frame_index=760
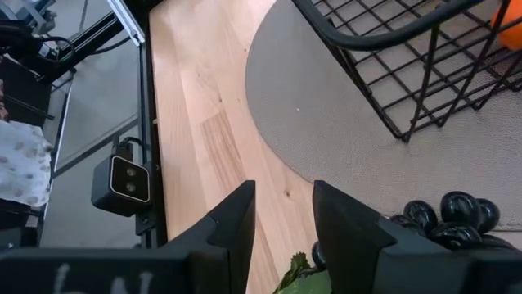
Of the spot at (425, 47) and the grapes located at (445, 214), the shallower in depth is the grapes located at (445, 214).
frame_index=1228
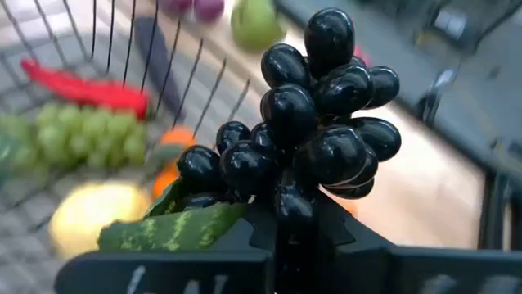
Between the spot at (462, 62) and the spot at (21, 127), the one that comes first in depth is the spot at (21, 127).
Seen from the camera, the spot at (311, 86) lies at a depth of 100 millimeters.
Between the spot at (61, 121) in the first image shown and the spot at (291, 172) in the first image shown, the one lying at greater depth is the spot at (61, 121) in the first image shown.
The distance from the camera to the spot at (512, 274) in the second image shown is 33 millimeters.
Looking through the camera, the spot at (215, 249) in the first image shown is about 54 millimeters away.
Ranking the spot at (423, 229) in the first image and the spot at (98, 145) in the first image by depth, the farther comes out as the spot at (98, 145) in the first image.
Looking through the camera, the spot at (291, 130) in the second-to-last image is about 240 millimeters away.
